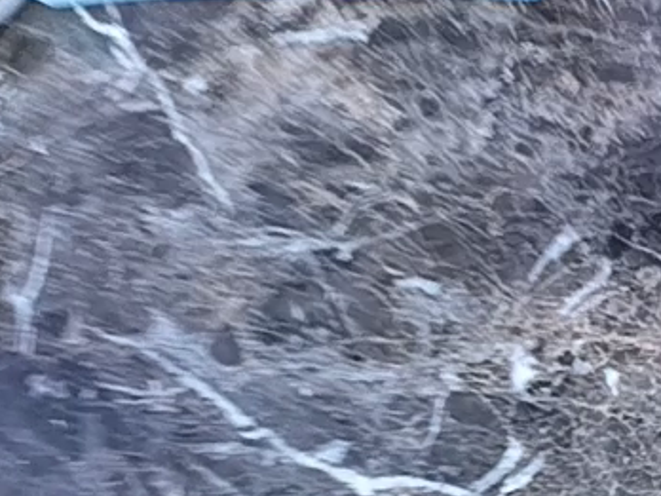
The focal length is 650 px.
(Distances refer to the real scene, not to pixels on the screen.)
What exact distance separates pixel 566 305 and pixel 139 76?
217mm

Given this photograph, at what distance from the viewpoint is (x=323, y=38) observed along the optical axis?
26.0 centimetres

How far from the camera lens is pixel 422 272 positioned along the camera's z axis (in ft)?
0.749

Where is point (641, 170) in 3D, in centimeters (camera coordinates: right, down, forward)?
(10.6, -2.8, 20.4)

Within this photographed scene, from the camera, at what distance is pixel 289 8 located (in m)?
0.270

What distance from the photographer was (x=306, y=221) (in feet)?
0.817

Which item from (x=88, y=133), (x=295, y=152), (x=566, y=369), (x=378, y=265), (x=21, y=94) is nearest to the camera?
(x=566, y=369)

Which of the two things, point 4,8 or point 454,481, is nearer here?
point 454,481

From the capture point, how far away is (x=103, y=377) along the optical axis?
27.6cm

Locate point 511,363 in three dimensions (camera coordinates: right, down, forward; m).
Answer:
(0.061, 0.039, 0.211)

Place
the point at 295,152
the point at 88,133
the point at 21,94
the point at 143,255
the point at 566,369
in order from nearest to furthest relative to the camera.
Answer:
the point at 566,369
the point at 295,152
the point at 143,255
the point at 88,133
the point at 21,94

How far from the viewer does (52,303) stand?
11.62 inches

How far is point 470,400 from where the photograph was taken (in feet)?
0.703

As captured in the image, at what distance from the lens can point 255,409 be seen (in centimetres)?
24.4

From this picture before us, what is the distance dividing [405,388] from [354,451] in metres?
0.030

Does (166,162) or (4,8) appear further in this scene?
(4,8)

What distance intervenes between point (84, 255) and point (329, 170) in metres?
0.127

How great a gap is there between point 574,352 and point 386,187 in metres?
0.090

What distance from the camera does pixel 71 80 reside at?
316 millimetres

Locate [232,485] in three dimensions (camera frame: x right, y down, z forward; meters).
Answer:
(-0.039, 0.093, 0.243)

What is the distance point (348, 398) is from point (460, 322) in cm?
4.9

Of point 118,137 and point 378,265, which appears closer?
point 378,265

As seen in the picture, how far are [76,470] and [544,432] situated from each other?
0.208 metres
